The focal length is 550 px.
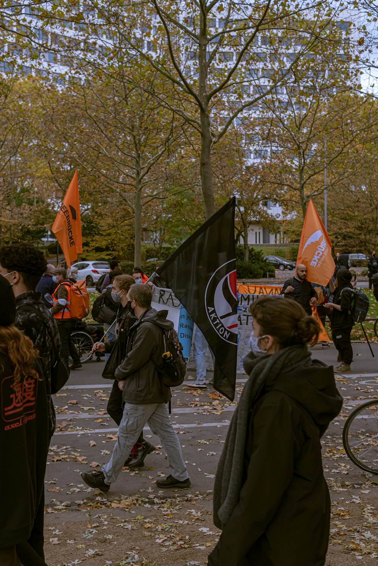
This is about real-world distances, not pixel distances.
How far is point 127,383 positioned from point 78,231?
605cm

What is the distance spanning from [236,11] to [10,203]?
27.8 meters

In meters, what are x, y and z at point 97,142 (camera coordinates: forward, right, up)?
(20.95, -3.49, 5.40)

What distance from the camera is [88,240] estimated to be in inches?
1644

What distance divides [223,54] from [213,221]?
40.1 ft

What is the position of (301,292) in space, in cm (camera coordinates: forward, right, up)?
(1078, 221, -20)

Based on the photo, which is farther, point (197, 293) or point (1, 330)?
point (197, 293)

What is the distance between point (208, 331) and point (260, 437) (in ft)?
9.89

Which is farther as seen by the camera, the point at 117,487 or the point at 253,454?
the point at 117,487

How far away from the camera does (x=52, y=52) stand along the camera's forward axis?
592 inches

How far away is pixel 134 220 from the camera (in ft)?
122

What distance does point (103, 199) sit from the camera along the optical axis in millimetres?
32531

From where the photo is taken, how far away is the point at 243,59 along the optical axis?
16750 mm

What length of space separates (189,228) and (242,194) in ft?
14.6

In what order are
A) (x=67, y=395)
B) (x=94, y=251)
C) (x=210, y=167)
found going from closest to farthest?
(x=67, y=395) → (x=210, y=167) → (x=94, y=251)

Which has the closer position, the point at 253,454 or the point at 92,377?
the point at 253,454

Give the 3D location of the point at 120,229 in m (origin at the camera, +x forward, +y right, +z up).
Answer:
(37.41, -4.69, 3.68)

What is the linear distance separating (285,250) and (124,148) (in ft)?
142

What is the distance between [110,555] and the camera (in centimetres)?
390

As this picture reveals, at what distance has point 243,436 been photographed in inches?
89.7

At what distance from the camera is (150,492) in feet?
16.9

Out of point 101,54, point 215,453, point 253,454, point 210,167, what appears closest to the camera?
point 253,454

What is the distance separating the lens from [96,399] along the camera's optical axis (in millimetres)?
8594
